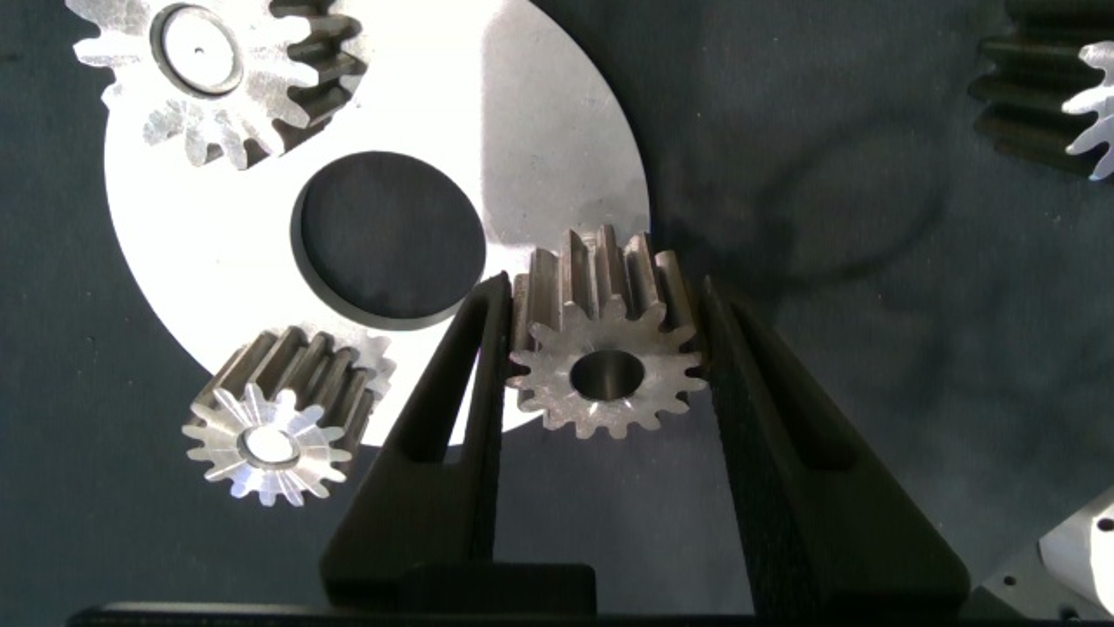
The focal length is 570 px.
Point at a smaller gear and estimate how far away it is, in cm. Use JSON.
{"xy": [604, 328], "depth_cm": 10.6}
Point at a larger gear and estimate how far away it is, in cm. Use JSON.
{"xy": [230, 67], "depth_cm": 10.2}
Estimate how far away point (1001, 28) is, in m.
0.139
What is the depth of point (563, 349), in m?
0.110
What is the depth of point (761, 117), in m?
0.146
